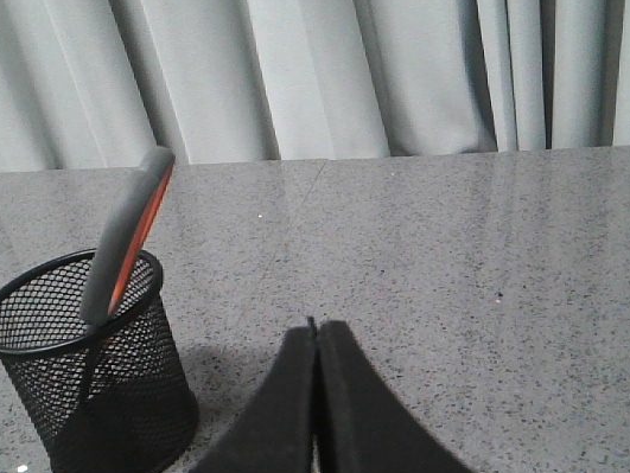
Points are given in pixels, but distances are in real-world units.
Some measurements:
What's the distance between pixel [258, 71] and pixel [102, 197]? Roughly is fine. roughly 22 centimetres
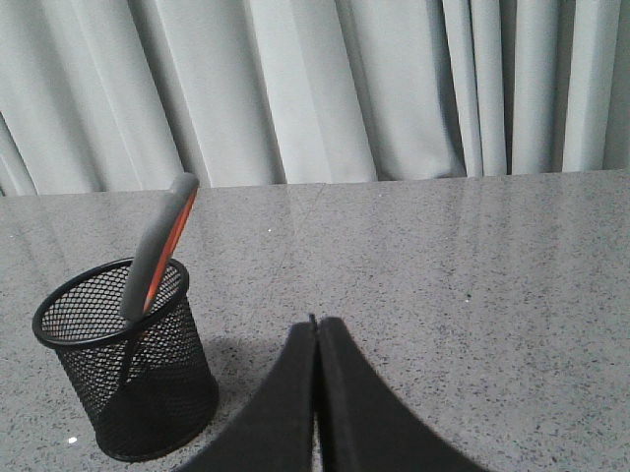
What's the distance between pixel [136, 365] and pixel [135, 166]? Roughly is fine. roughly 50 centimetres
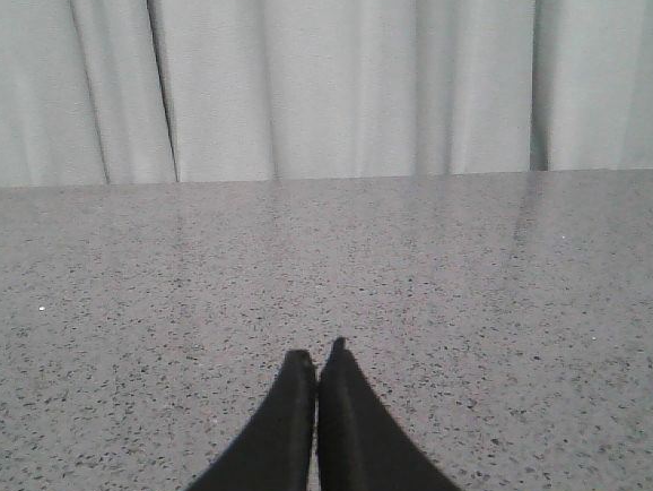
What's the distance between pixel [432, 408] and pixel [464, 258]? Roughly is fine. roughly 18 centimetres
